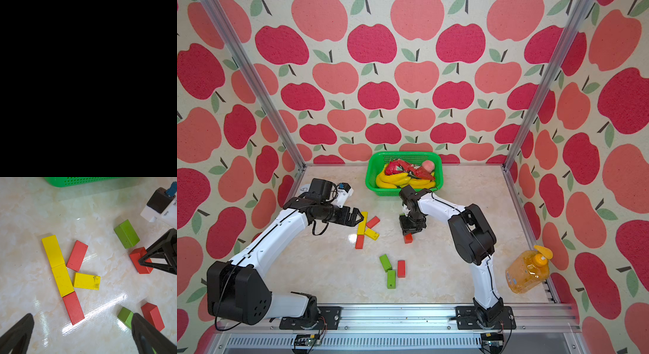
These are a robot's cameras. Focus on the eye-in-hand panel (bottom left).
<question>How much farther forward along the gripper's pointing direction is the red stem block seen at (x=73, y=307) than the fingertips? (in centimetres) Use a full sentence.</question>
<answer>The fingertips would draw level with the red stem block seen at (x=73, y=307) after a forward move of 9.0 cm.</answer>
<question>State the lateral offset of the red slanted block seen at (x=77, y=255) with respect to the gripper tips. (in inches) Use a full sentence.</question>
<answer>The TCP must translate sideways to align with the red slanted block seen at (x=77, y=255), by 0.5 in to the left.</answer>
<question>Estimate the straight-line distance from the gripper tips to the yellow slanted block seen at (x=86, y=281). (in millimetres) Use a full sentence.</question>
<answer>The gap between the jaw tips and the yellow slanted block seen at (x=86, y=281) is about 136 mm.</answer>
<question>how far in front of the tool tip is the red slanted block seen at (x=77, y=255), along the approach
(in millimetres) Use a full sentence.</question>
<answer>Measured along the approach axis, the fingertips are short of the red slanted block seen at (x=77, y=255) by 146 mm.</answer>
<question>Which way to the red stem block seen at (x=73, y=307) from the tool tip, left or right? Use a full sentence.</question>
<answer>Aligning the TCP with the red stem block seen at (x=73, y=307) requires a shift to the left.</answer>
